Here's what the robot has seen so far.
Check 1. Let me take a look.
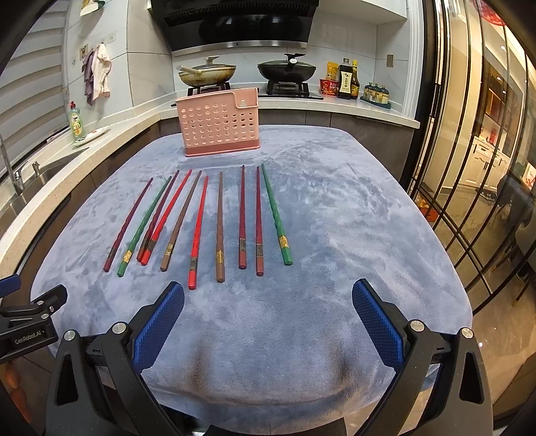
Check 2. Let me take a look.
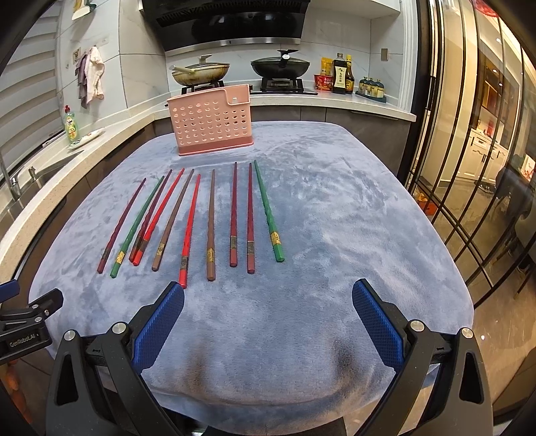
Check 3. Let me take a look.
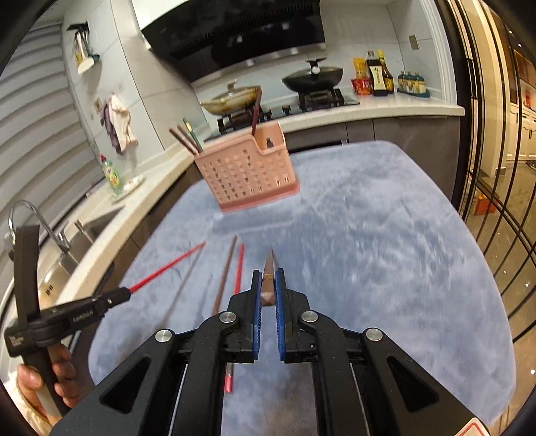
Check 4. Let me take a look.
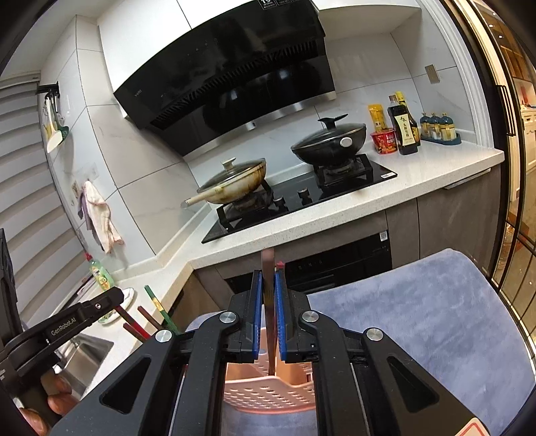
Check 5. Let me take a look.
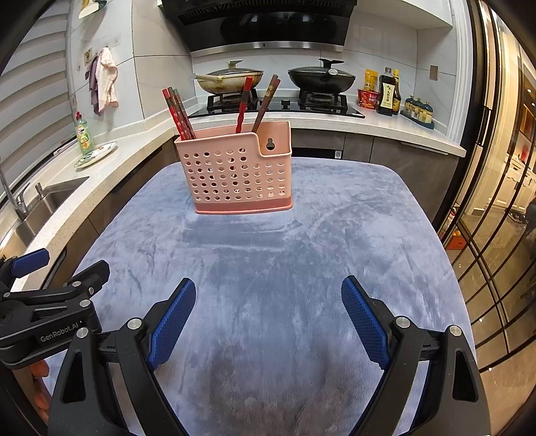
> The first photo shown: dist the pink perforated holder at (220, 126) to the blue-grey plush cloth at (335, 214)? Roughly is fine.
I get 321 millimetres.
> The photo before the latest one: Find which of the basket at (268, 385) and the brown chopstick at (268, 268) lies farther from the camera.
The basket is farther.
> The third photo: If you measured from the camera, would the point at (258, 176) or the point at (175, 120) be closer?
The point at (258, 176), it seems.
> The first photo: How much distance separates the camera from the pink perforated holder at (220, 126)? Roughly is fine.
The depth is 419 millimetres.
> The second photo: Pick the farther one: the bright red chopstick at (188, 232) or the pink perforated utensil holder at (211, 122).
The pink perforated utensil holder is the more distant one.
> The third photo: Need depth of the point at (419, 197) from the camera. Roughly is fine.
Around 297 millimetres.
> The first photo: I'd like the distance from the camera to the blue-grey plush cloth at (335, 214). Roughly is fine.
Somewhere near 279 millimetres.
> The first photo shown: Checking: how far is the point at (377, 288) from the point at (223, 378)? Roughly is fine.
Roughly 173 millimetres in a straight line.
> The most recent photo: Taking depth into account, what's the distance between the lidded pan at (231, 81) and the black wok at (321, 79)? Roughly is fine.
Somewhere around 379 millimetres.
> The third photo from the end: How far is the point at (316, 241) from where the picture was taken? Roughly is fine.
Somewhere near 304 millimetres.
